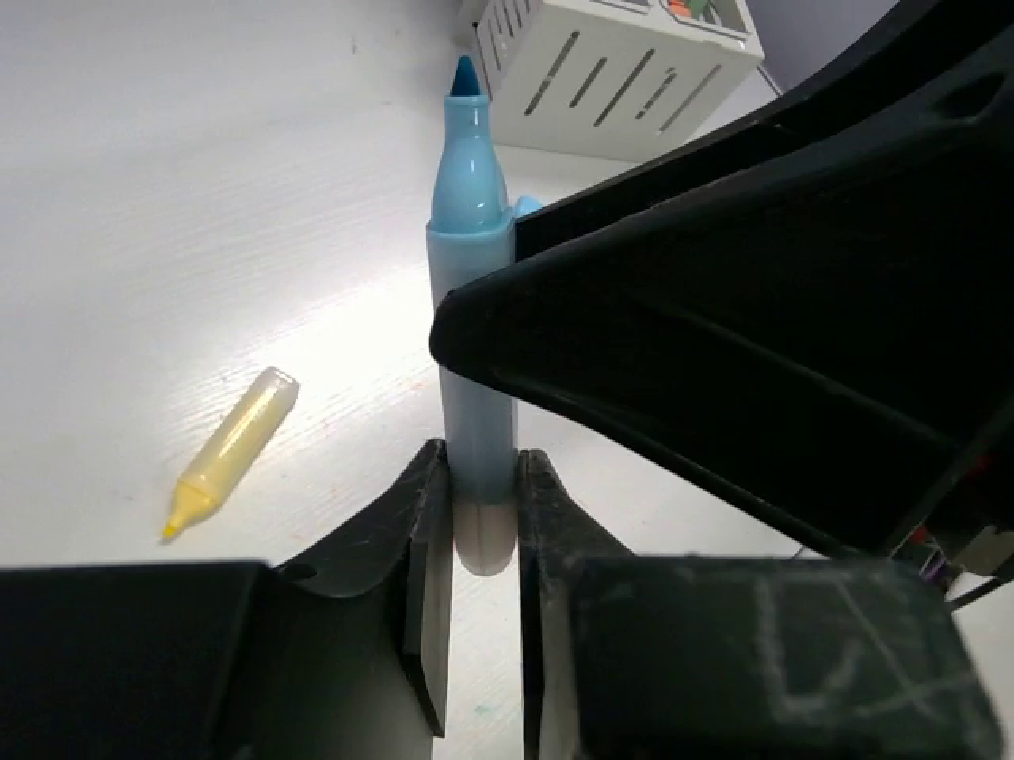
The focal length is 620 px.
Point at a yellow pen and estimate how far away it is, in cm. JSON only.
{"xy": [224, 459], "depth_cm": 31.8}
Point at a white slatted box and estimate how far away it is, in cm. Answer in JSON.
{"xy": [590, 78], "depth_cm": 44.2}
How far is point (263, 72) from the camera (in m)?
0.42
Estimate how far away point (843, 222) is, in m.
0.08
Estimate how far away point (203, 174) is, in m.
0.38
